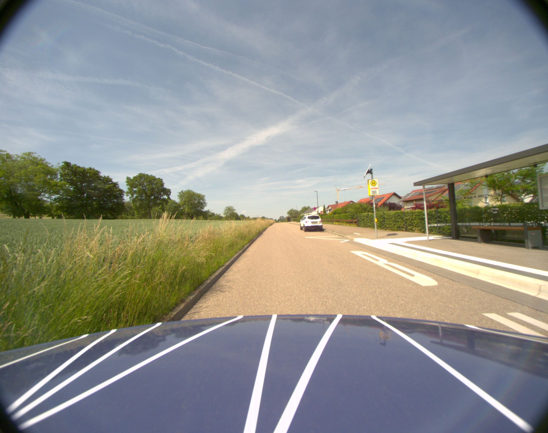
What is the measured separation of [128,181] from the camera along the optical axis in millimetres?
77014

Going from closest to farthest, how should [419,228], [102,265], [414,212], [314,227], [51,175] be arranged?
[102,265], [419,228], [414,212], [314,227], [51,175]

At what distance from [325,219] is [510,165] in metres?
28.3

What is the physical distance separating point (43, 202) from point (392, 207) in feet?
189

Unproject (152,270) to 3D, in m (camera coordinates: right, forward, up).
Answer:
(-2.18, 3.41, -0.92)

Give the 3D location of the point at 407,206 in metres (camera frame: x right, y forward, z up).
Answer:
(23.05, 33.36, 2.07)

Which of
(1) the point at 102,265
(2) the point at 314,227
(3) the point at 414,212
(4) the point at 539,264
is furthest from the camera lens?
(2) the point at 314,227

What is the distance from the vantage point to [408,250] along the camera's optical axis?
7.32 metres

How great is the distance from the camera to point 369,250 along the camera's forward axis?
870cm

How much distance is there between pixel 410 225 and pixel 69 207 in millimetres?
63592

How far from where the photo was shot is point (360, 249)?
909 cm

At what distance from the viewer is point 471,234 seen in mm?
8071

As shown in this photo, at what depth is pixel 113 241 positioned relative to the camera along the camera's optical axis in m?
5.95

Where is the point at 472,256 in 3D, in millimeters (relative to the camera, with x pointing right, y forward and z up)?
(5953, 5797, -1155)

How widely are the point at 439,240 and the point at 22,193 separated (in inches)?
2295

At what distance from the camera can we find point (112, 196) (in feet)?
161

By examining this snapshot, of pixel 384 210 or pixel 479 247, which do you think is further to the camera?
pixel 384 210

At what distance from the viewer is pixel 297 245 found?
10.7m

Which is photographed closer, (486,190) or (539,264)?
(539,264)

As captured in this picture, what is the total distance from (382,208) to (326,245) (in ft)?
38.5

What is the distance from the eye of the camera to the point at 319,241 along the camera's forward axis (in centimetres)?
1238

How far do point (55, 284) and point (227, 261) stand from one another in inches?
179

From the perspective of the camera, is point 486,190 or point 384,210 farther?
point 384,210
